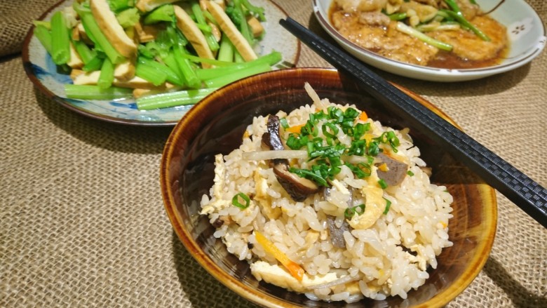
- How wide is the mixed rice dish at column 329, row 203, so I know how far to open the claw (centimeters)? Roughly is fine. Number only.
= 9
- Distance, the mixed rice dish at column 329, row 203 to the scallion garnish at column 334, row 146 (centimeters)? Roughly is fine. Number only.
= 2
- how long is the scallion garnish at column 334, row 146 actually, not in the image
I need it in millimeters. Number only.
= 43
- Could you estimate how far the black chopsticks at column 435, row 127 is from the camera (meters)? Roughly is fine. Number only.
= 0.21
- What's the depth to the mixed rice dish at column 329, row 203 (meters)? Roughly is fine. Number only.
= 0.19
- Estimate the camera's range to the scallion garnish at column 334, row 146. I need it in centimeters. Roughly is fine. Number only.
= 19
